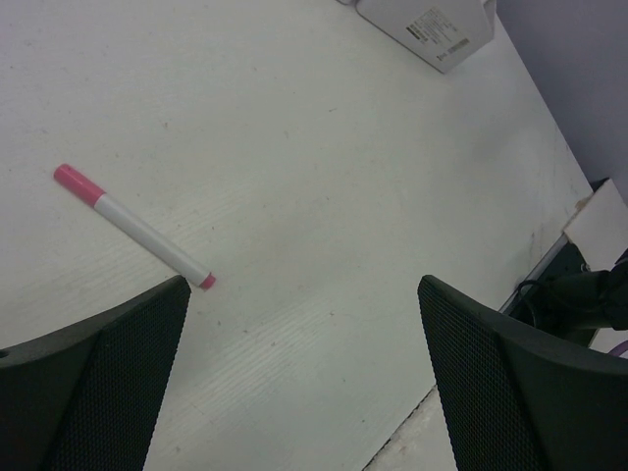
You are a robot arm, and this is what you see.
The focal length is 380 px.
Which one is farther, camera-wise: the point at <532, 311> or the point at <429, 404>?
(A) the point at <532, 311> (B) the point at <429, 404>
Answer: (A)
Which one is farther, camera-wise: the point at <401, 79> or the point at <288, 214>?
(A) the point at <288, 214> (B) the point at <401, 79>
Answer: (B)
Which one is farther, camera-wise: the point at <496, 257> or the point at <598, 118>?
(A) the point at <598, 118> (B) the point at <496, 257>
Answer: (A)
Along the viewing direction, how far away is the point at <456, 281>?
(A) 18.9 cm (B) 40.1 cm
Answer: (B)
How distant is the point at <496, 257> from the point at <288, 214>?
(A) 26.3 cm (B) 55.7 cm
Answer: (A)
